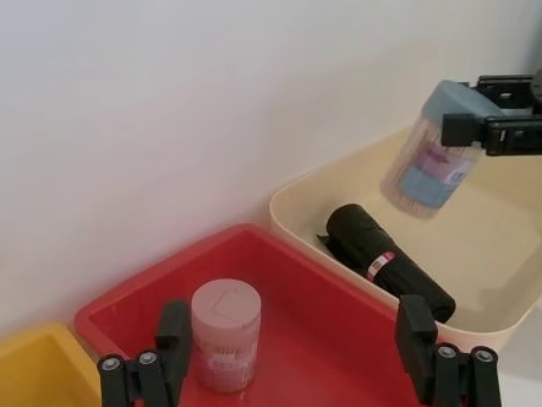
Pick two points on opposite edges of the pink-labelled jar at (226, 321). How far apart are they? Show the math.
Actual size ≈ 9.0 cm
Opposite edges: (226, 278), (226, 392)
Apparent size = 392 - 278 = 114 px
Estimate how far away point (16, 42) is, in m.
0.248
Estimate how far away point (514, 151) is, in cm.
26.5
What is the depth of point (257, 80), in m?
0.396
